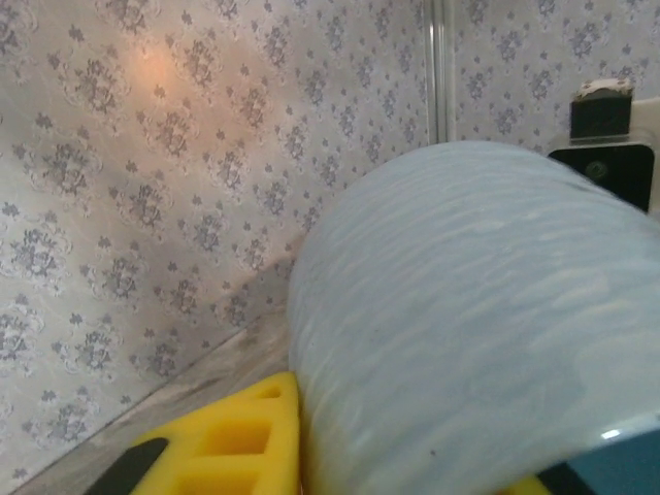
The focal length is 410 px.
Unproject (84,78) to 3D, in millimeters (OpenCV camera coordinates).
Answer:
(-243, -164, 388)

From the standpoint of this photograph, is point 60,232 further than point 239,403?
Yes

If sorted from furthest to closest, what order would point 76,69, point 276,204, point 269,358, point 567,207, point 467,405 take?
point 276,204
point 269,358
point 76,69
point 567,207
point 467,405

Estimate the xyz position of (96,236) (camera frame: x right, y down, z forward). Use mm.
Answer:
(-255, -12, 429)

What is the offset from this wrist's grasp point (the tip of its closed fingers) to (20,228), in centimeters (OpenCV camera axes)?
(-29.9, -5.4, 28.6)

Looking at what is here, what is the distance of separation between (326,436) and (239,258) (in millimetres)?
523

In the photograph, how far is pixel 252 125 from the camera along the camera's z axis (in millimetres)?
536

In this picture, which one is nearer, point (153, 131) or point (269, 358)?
point (153, 131)

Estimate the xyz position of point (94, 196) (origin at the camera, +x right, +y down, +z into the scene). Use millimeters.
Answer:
(-251, -54, 418)

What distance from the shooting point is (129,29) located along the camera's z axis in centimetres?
40.5

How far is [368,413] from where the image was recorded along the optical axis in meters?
0.061

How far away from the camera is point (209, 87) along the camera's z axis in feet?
1.577

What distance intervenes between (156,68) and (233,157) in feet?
0.444

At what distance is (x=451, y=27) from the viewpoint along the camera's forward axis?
744 mm

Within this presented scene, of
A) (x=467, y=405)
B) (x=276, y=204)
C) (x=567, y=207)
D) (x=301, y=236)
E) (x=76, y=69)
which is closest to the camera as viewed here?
(x=467, y=405)

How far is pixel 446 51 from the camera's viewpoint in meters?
0.764

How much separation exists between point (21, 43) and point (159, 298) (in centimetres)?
28.8

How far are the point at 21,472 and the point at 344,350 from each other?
539 millimetres

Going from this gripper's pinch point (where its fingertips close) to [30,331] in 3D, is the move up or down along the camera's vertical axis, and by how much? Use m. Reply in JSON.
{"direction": "down", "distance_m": 0.049}

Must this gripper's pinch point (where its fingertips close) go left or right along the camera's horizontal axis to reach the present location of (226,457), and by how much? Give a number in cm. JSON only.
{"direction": "left", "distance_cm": 1.7}

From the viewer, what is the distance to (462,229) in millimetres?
72

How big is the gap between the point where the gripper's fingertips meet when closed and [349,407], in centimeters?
3.0

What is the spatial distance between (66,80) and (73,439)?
39.1 cm

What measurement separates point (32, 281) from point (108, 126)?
17.2 centimetres

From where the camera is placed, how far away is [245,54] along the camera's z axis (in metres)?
0.504

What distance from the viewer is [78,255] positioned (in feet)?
1.380

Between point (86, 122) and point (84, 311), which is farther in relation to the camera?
point (84, 311)
